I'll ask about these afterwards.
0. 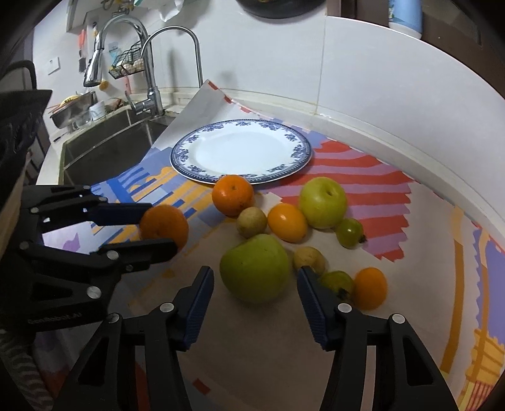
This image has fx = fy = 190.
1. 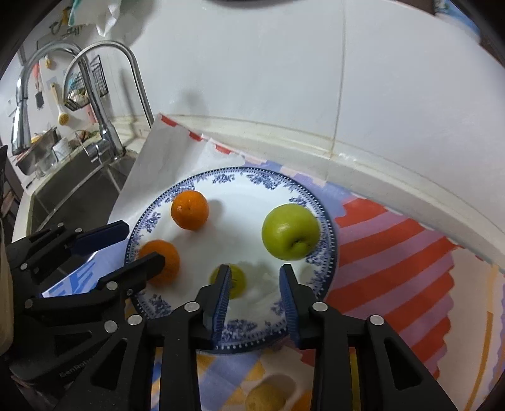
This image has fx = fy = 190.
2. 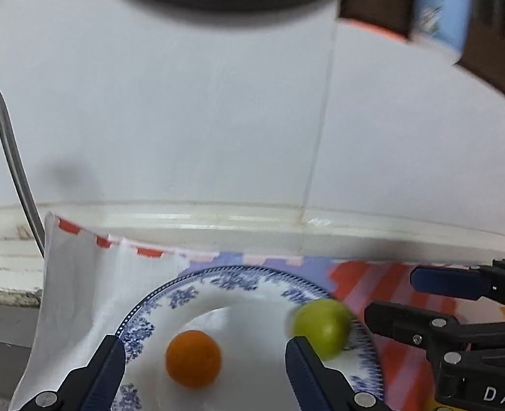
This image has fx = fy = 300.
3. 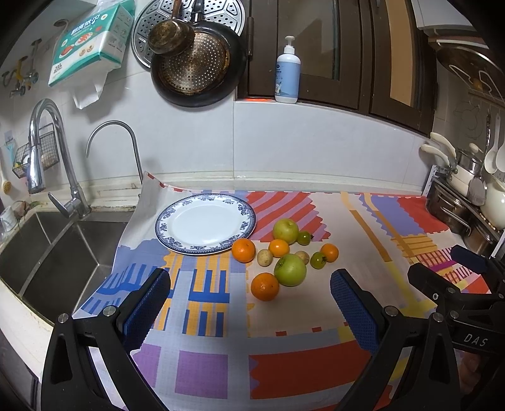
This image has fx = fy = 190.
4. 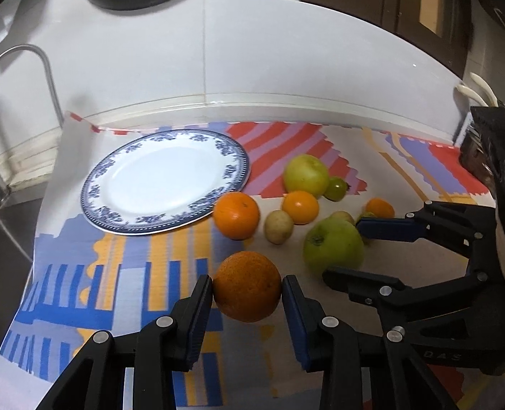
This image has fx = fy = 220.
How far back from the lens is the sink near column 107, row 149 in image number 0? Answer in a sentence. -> Looking through the camera, the sink near column 107, row 149 in image number 0 is about 43.1 centimeters away.
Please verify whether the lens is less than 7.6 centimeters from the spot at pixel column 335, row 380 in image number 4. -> Yes.
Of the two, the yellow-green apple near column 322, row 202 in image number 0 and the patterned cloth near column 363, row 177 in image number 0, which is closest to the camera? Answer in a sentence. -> When the yellow-green apple near column 322, row 202 in image number 0 and the patterned cloth near column 363, row 177 in image number 0 are compared by distance to the camera, the closer is the yellow-green apple.
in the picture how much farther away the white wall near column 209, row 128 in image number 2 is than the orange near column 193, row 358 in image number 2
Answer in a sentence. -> The difference in camera distance, the white wall near column 209, row 128 in image number 2 minus the orange near column 193, row 358 in image number 2, is 7.7 centimeters.
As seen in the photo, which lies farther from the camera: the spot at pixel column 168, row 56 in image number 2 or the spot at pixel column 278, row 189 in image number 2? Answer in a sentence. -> Comparing how far the spot at pixel column 168, row 56 in image number 2 and the spot at pixel column 278, row 189 in image number 2 are from the camera, the farther is the spot at pixel column 278, row 189 in image number 2.
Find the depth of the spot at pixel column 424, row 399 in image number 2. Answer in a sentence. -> The spot at pixel column 424, row 399 in image number 2 is at a depth of 19.3 centimeters.
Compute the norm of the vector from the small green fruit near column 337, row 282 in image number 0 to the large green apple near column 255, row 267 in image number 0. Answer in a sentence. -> distance from the small green fruit near column 337, row 282 in image number 0 to the large green apple near column 255, row 267 in image number 0 is roughly 6.3 centimeters
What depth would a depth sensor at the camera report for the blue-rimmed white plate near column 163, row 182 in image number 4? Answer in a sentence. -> The depth at the blue-rimmed white plate near column 163, row 182 in image number 4 is 25.2 centimeters.
